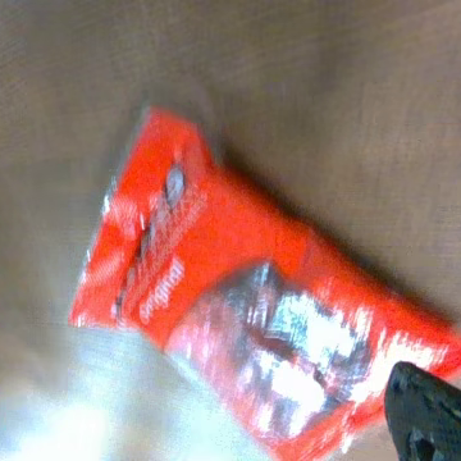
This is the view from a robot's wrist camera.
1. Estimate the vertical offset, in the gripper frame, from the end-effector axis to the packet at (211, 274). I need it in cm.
4.5 centimetres down
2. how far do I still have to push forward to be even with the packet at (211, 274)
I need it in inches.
4.8 inches
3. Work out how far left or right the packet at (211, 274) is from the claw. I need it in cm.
1.3 centimetres to the right
